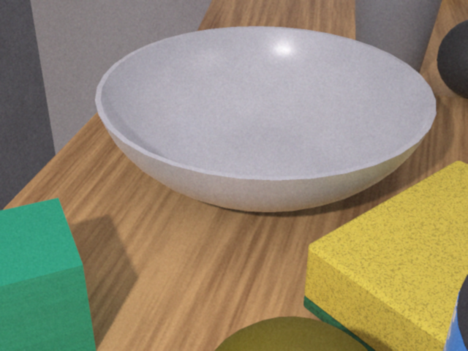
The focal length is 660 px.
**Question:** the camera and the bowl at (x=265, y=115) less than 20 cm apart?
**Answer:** nope

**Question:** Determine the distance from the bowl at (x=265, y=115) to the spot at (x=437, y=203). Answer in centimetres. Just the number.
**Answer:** 16.4

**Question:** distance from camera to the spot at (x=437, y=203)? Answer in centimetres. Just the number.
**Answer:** 31.0

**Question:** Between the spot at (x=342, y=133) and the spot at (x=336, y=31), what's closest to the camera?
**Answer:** spot at (x=342, y=133)

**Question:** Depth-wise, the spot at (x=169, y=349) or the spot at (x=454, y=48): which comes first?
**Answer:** spot at (x=169, y=349)

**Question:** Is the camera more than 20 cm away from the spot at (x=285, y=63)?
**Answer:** yep

